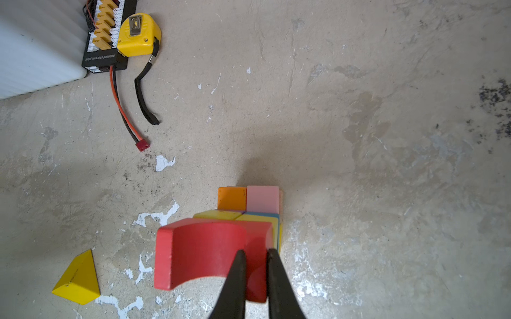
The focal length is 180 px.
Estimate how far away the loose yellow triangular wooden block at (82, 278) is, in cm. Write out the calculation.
Actual size ≈ 4.9 cm
Opposite edges: (67, 268), (99, 290)
Size in pixels = √((99 - 67)² + (290 - 268)²) = 39 px
Distance = focal length · actual size / size in pixels = 180 · 4.9 / 39 = 22.6 cm
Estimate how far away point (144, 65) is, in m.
0.278
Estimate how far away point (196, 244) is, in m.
0.105
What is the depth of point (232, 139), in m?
0.229
